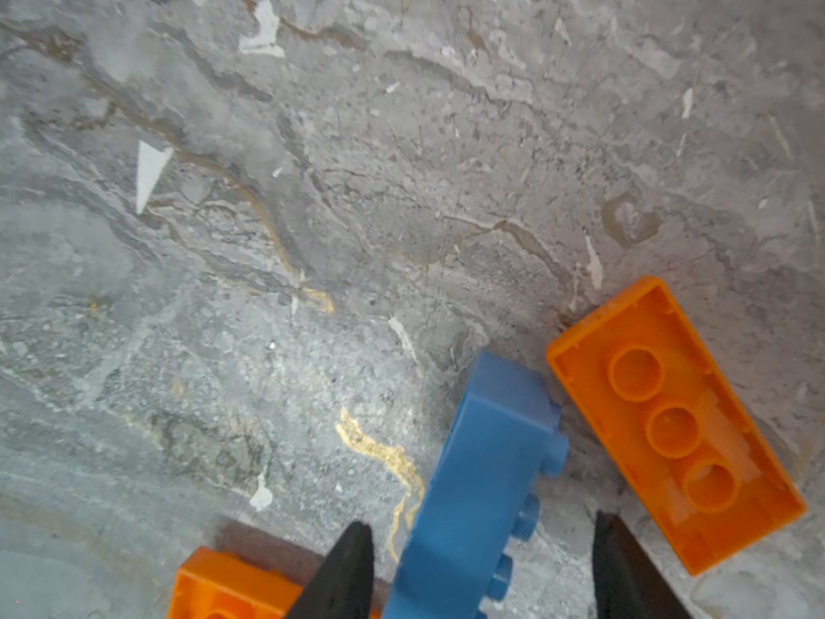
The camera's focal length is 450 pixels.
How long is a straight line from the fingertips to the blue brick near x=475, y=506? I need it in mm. 7 mm from the fingertips.
